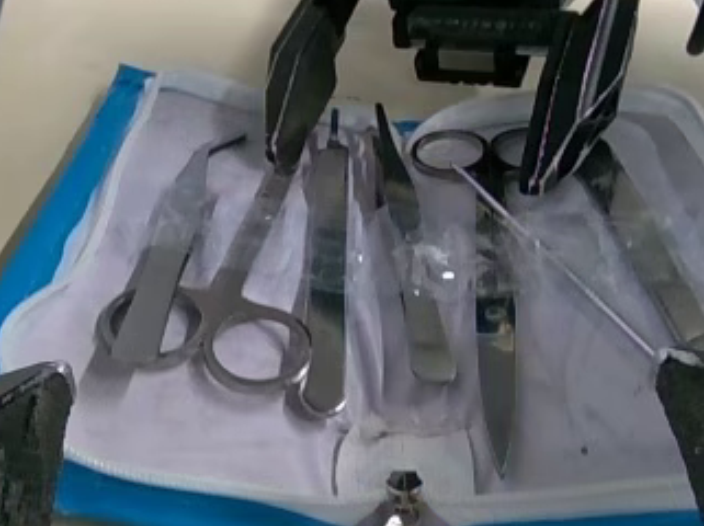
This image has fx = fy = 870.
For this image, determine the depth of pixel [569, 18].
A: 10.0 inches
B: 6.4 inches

A

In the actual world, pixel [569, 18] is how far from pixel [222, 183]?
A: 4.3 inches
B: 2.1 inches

A

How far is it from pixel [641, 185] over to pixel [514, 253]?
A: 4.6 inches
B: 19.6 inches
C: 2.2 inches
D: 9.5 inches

C

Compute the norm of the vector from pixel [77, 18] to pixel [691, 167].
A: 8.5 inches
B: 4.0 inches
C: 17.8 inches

A

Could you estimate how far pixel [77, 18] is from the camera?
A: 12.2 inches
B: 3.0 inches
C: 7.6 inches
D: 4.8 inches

A

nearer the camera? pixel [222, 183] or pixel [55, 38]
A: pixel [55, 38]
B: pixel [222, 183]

B

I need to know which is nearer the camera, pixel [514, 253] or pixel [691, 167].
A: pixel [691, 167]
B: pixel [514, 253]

B

